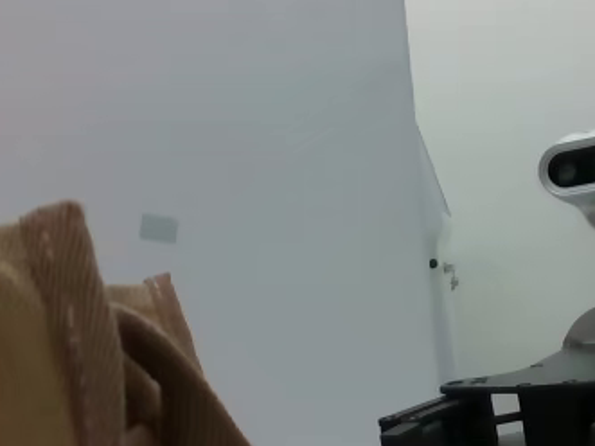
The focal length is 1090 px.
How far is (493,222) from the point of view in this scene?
7.125ft

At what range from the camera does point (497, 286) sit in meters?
2.171

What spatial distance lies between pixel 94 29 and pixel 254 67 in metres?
0.139

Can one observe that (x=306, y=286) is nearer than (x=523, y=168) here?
Yes

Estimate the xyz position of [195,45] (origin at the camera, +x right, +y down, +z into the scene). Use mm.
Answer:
(-82, -142, 882)

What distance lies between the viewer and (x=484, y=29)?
2.186m

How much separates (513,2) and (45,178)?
147.2 centimetres

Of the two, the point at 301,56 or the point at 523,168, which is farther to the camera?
the point at 523,168

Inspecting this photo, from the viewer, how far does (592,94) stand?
7.023 ft

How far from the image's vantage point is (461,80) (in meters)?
2.188

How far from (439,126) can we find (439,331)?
1.355m

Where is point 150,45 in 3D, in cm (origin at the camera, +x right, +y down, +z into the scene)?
(-11.9, -14.3, 89.0)

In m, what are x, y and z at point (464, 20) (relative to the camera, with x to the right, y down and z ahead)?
(0.330, -0.399, 2.193)

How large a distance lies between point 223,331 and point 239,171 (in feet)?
0.425

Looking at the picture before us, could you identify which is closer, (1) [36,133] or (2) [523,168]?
(1) [36,133]

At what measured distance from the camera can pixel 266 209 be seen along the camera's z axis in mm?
869

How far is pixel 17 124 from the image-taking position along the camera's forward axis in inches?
35.97

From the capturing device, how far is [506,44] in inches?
85.68

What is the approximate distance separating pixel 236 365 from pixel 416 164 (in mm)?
215

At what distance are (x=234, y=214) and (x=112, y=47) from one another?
0.561 feet

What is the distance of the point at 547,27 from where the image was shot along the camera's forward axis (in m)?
2.163
